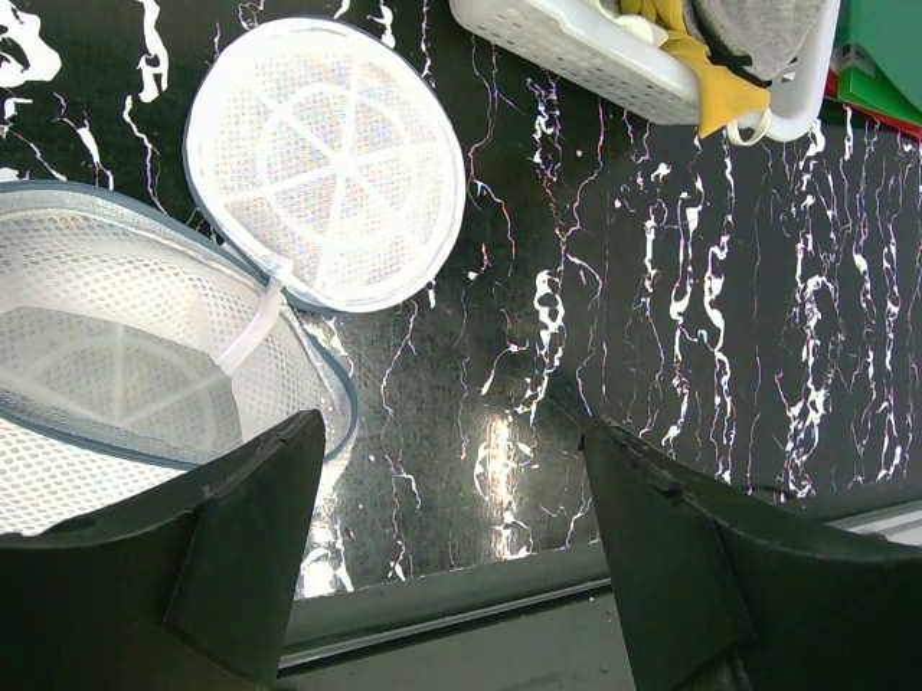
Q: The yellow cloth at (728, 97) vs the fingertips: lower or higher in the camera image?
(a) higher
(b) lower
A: a
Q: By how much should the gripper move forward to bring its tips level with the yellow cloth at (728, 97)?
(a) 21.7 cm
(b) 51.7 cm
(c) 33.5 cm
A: a
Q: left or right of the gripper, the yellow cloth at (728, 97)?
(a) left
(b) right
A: b
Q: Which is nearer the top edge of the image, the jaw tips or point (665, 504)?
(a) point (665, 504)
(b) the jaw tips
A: b
